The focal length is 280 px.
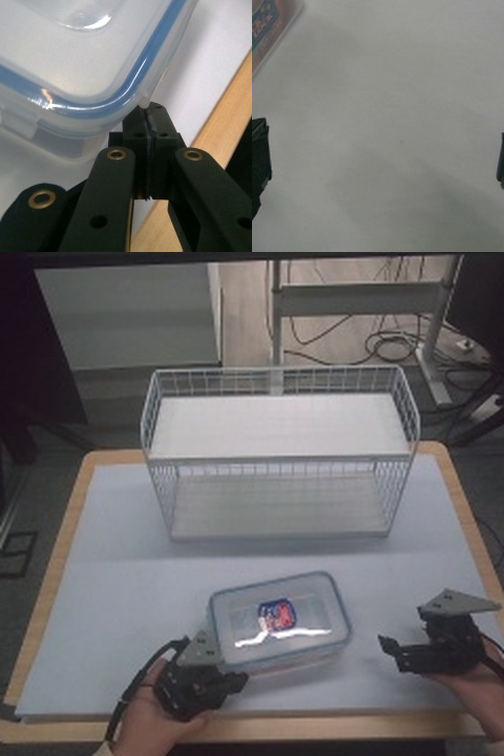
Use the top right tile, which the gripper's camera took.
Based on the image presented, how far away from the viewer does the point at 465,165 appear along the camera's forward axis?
14.1 cm

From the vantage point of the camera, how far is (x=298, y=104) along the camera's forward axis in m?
0.155

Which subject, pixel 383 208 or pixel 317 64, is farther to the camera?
pixel 317 64

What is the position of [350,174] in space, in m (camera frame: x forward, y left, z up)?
(0.139, 0.014, -0.024)

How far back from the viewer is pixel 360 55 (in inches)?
6.70

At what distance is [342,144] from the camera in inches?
5.72

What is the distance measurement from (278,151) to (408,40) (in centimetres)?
10.1

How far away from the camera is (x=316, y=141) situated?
0.146 m

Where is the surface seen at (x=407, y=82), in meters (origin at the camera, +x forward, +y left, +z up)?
(0.162, -0.016, 0.025)

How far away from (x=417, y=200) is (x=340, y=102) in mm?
66

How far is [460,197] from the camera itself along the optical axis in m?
0.134

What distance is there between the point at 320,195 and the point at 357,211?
19 mm

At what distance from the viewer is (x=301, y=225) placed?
129 millimetres

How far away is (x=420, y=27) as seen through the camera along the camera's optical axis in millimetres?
180

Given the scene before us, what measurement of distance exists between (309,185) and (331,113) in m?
0.040

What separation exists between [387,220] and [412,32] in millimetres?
114

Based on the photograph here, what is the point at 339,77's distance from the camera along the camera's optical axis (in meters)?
0.163

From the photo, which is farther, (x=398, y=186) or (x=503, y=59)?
(x=503, y=59)

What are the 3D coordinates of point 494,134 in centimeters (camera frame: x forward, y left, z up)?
(14.9, -5.9, -0.4)

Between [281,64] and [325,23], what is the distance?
41 millimetres

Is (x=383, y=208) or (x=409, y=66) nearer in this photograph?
(x=383, y=208)
